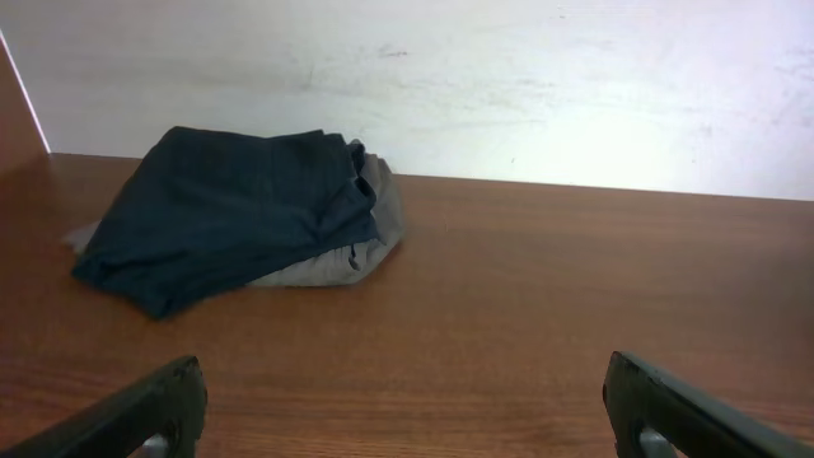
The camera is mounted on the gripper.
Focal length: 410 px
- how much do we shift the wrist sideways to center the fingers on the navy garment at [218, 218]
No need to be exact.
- Should be 0.17 metres to the left.
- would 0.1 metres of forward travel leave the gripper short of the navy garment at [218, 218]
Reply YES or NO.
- YES
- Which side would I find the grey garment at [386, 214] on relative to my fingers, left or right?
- From what I can see, left.
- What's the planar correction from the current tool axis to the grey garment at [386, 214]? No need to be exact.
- It's 0.03 metres to the left and 0.12 metres down in the gripper's frame.
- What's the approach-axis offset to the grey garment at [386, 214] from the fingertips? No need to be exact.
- That'd be 0.37 metres.
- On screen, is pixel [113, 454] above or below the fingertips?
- Pixel [113, 454] appears below the fingertips in the picture.
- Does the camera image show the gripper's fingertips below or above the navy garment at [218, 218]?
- In the camera image, the gripper's fingertips are below the navy garment at [218, 218].
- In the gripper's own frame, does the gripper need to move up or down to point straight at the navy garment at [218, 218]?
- To aim directly at the navy garment at [218, 218], the end effector must shift, in its own frame, down.
